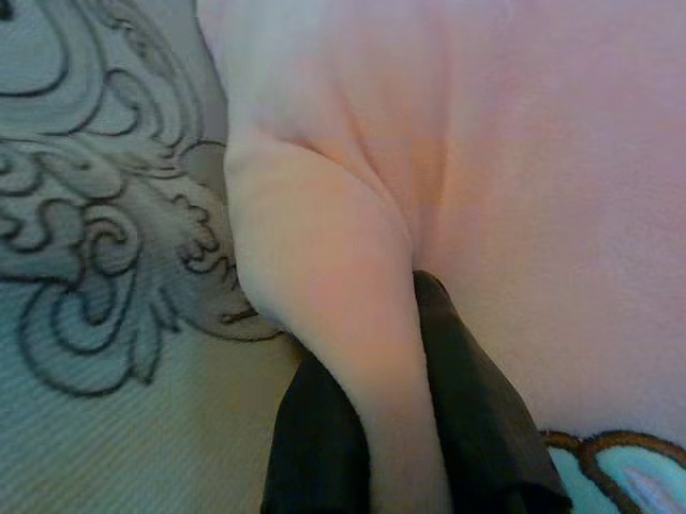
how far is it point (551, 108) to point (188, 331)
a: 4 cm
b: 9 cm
b
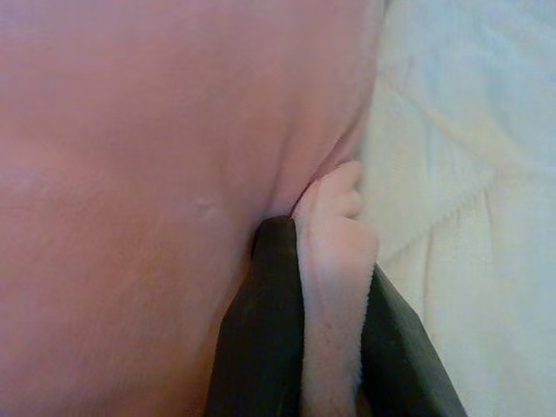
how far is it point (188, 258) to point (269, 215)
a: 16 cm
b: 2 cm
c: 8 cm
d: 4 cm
b
